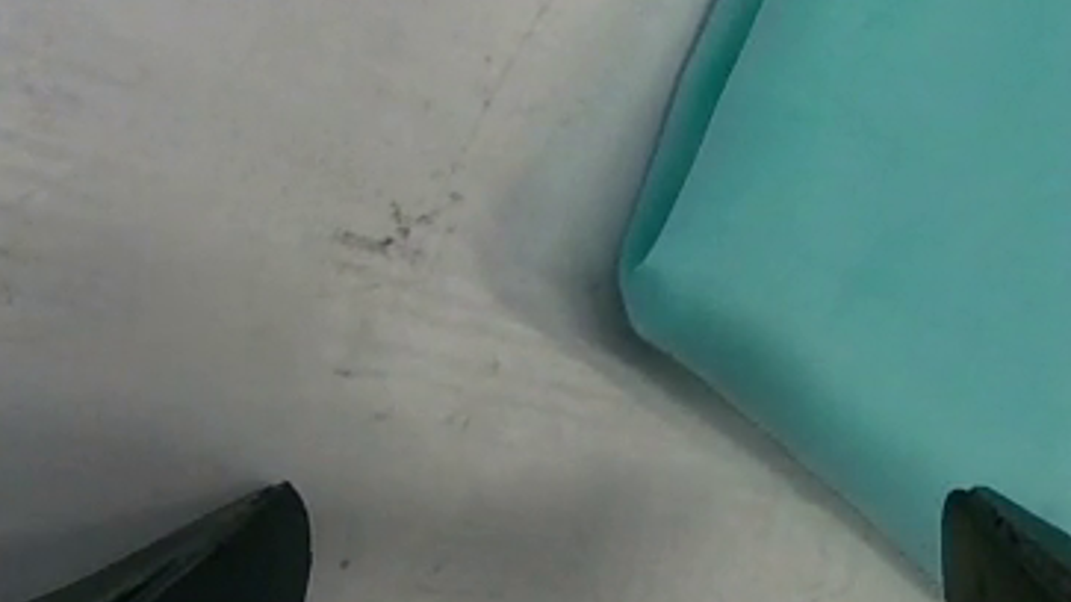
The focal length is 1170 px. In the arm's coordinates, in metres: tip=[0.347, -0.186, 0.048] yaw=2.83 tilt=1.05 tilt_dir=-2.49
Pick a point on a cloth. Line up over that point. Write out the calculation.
Cloth: at (1001, 128)
Going straight down, the gripper lands at: (477, 475)
Gap right in the image ~ 0.100 m
Gap up in the image ~ 0.057 m
Image right, in the arm's axes = (cos(yaw), sin(yaw)) = (cos(2.83), sin(2.83)) = (-0.952, 0.307)
Image up, in the arm's axes = (-sin(yaw), cos(yaw)) = (-0.307, -0.952)
Move = gap right * image right + gap up * image up = 0.100 * (-0.952, 0.307) + 0.057 * (-0.307, -0.952) = (-0.113, -0.024) m
Goal = tip + move = (0.347, -0.186) + (-0.113, -0.024) = (0.234, -0.210) m
Distance to move = sqrt((-0.113)**2 + (-0.024)**2) = 0.116 m
Already lined up (within 0.02 m)? 0.116 >= 0.02, so no
